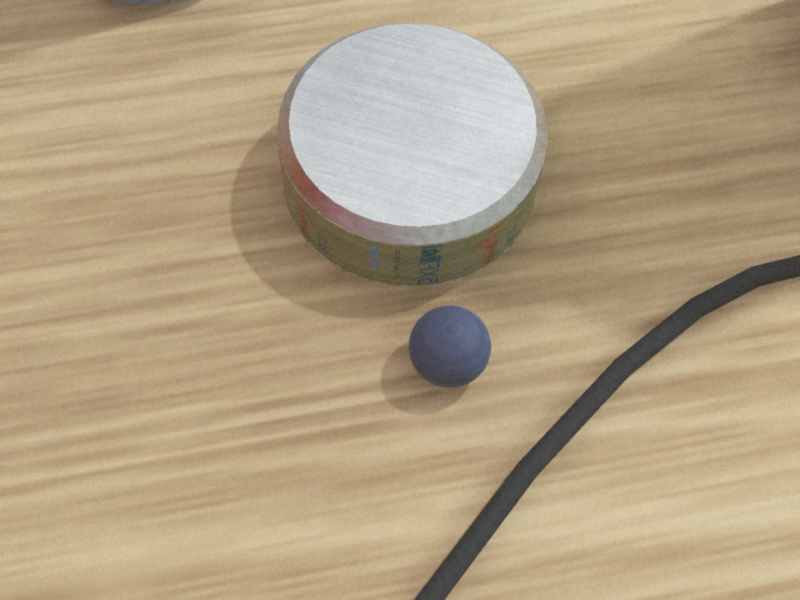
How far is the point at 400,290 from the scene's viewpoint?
0.36 meters

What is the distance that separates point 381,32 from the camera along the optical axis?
36.0 centimetres

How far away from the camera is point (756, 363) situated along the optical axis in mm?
349

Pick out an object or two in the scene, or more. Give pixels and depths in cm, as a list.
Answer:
- can (411,153): 33.9 cm

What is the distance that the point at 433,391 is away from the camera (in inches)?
13.43

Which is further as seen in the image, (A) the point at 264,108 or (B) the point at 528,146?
(A) the point at 264,108

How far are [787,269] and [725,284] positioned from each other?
2.2 cm

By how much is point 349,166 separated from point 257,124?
0.06 meters

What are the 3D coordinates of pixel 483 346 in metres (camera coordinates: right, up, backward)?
(0.025, -0.014, -0.326)

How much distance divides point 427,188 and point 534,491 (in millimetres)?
96

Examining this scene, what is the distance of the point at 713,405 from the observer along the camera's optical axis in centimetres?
34.2

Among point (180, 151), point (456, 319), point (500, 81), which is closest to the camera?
point (456, 319)

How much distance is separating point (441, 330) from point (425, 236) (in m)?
0.03

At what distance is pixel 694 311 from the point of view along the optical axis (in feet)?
1.14

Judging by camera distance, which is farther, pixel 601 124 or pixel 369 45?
pixel 601 124

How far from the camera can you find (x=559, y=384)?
34.3 cm

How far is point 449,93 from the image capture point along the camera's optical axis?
0.35 m

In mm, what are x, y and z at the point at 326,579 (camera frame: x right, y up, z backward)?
(-21, -79, -314)
